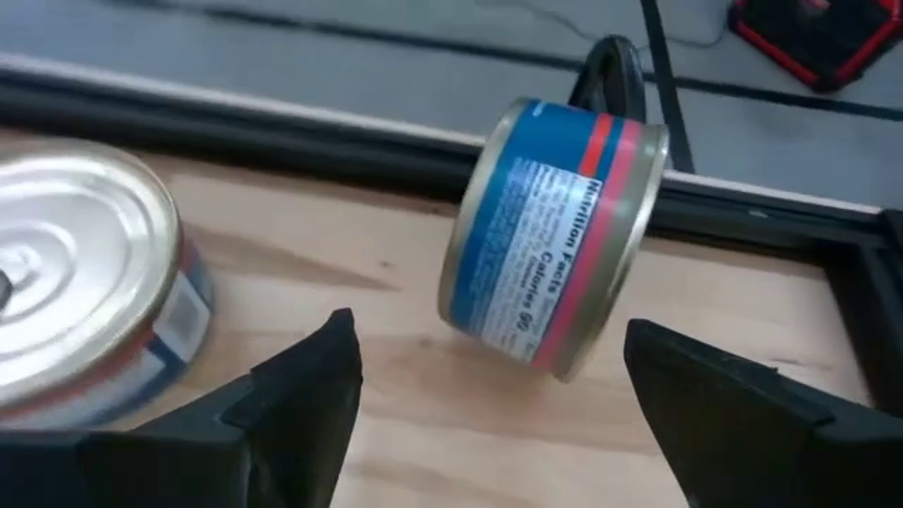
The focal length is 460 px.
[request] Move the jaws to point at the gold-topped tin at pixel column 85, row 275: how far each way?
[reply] left 11.8 centimetres, up 0.4 centimetres
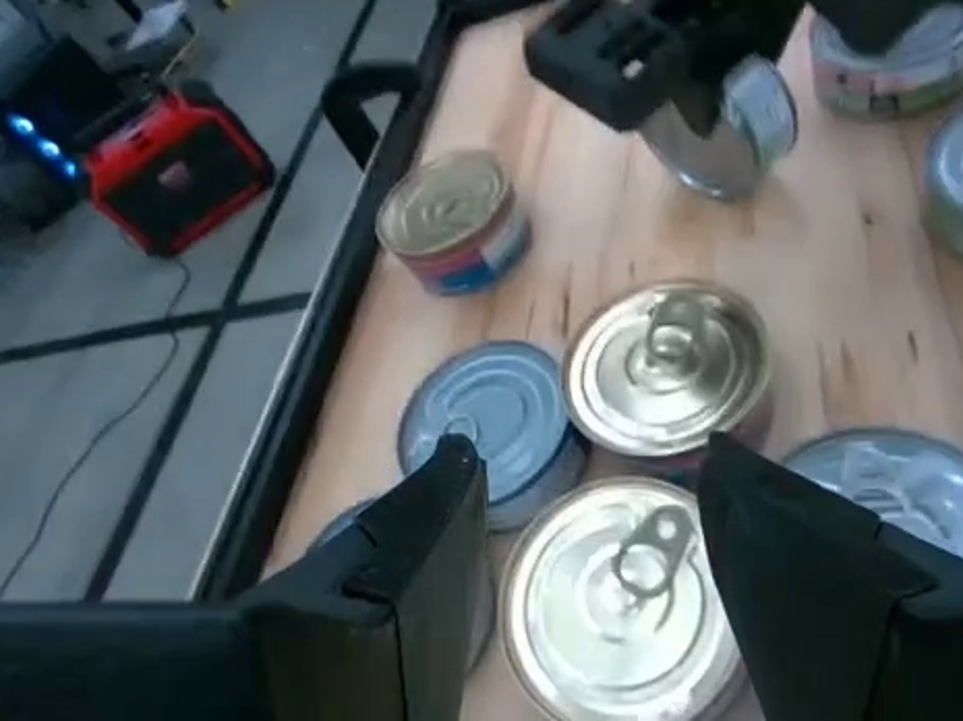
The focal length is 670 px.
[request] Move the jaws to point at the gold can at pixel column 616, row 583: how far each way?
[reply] right 2.0 centimetres, down 9.8 centimetres
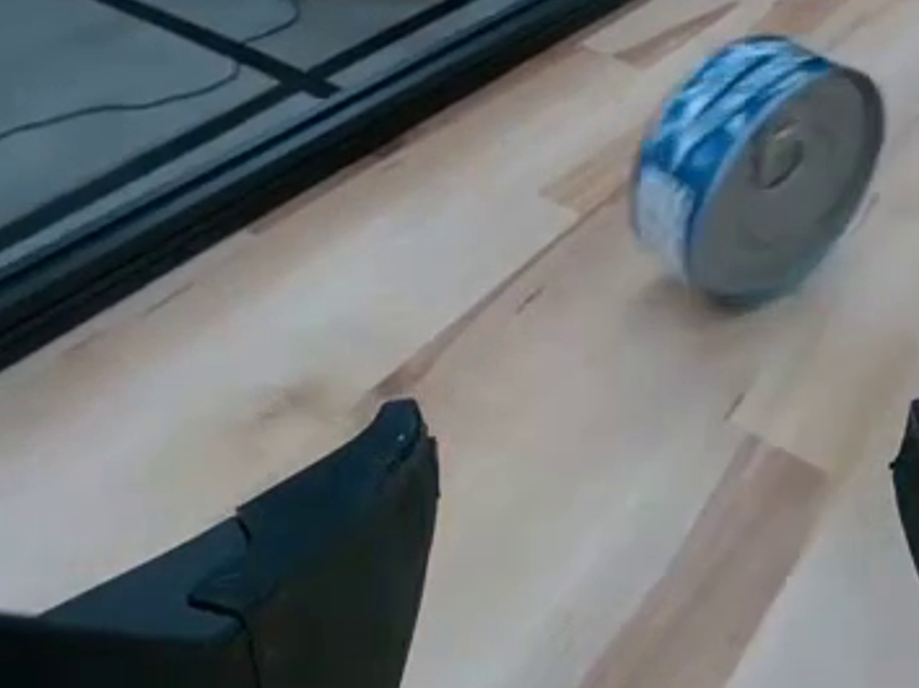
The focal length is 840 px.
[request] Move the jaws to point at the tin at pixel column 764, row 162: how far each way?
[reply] right 4.3 centimetres, up 0.9 centimetres
